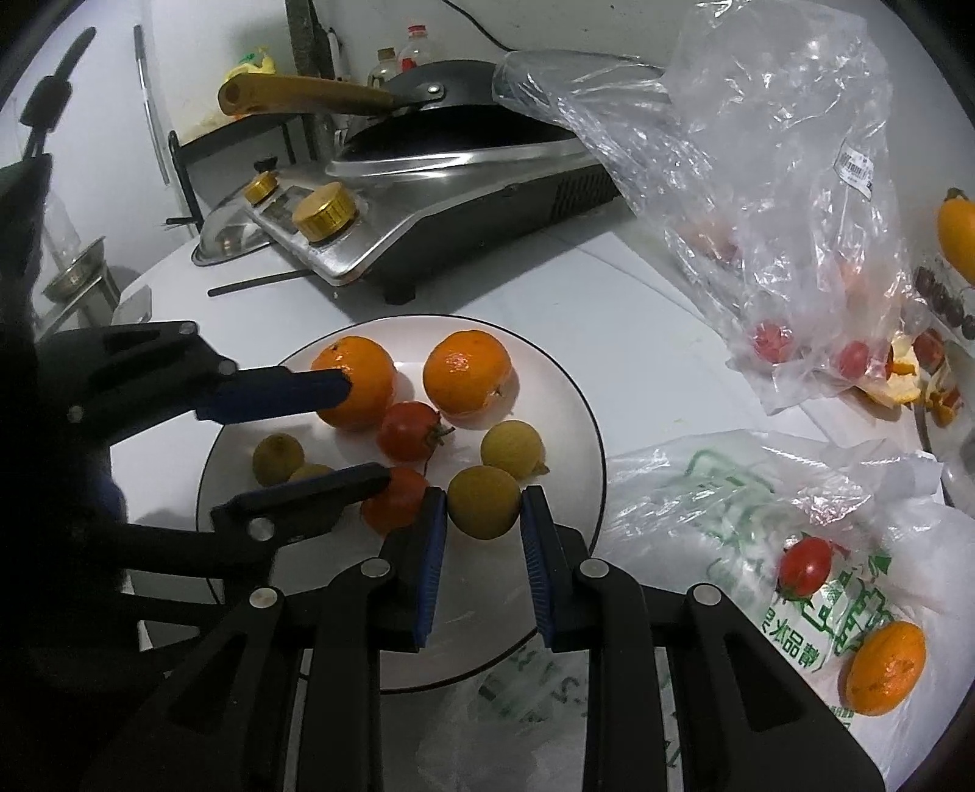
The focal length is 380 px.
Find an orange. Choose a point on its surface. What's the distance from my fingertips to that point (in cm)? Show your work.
Where the fingertips would meet: pixel (484, 501), depth ≈ 12.9 cm
Orange: pixel (367, 364), depth ≈ 16.0 cm
Forward = object depth − fingertip depth = 16.0 − 12.9 = 3.1 cm
Right of the fingertips ≈ -5.2 cm
Down from the fingertips ≈ -5.1 cm
Straight-line distance = √(forward² + right² + down²) = √(3.1² + (-5.2)² + (-5.1)²) = 7.9 cm
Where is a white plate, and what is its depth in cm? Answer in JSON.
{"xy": [485, 617], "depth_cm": 11.1}
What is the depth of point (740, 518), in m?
0.14
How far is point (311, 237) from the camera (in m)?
0.20
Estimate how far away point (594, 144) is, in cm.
24.5
